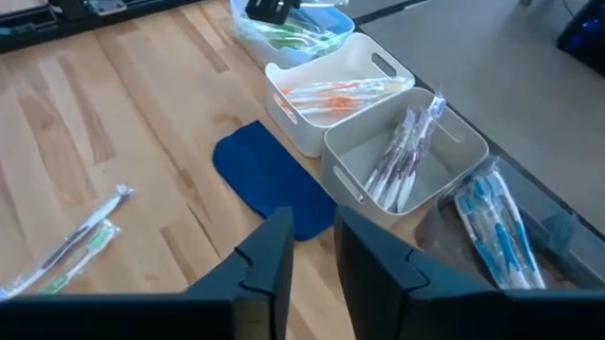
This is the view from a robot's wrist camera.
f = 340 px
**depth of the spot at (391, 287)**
Roughly 6.5 centimetres.

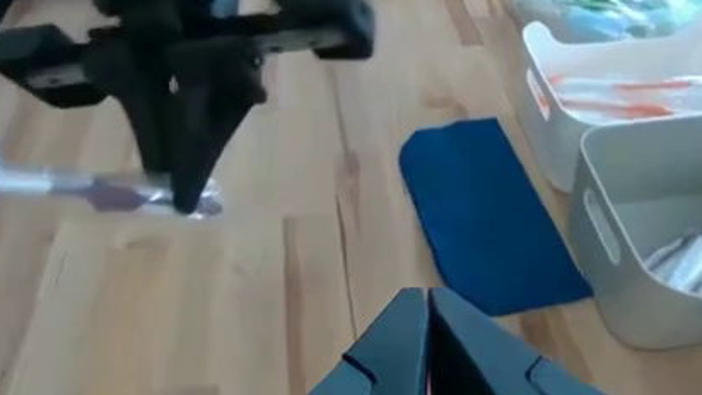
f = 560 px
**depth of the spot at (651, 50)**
Roughly 48.4 centimetres.

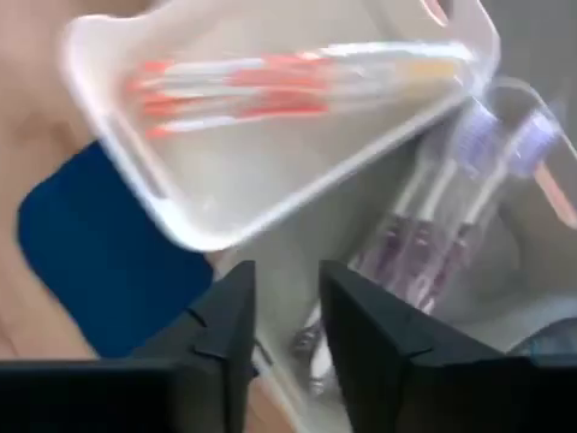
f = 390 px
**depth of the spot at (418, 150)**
Roughly 24.7 centimetres.

